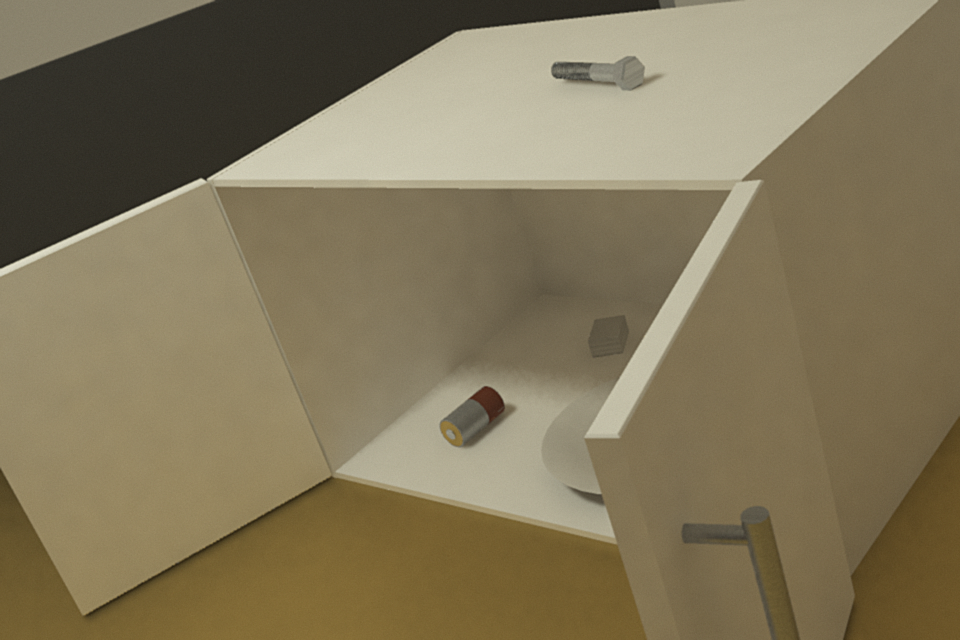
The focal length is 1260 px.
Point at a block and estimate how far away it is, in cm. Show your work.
Position in the image: (608, 336)
Endpoints: (588, 339), (627, 333)
Apparent size = √((627 - 588)² + (339 - 333)²) = 39 px
True size ≈ 3.3 cm
Depth = focal length · true size / apparent size = 1260 · 3.3 / 39 = 106.6 cm
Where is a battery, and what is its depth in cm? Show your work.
Position in the image: (472, 416)
Endpoints: (445, 438), (498, 393)
Apparent size = √((498 - 445)² + (438 - 393)²) = 70 px
True size ≈ 5.6 cm
Depth = focal length · true size / apparent size = 1260 · 5.6 / 70 = 100.8 cm
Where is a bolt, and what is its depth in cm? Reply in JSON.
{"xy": [616, 73], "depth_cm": 79.0}
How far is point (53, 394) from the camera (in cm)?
88.9
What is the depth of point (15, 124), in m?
1.405
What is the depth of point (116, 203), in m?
1.468
